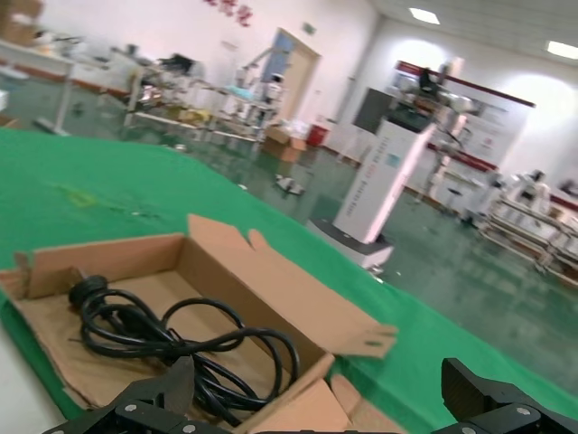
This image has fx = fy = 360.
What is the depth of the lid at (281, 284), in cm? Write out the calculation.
Real span ≈ 31.1 cm
Edges: (189, 219), (383, 356)
Span in the image = √((383 - 189)² + (356 - 219)²) = 237 px
Depth = focal length × real span / span in the image = 360 × 31.1 / 237 = 47.2 cm
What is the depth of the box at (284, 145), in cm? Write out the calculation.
Real span ≈ 65.4 cm
Edges: (265, 136), (300, 154)
Span in the image = √((300 - 265)² + (154 - 136)²) = 39 px
Depth = focal length × real span / span in the image = 360 × 65.4 / 39 = 603.7 cm
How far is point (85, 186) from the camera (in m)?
0.586
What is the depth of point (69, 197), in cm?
53.2
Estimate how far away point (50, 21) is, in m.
4.051
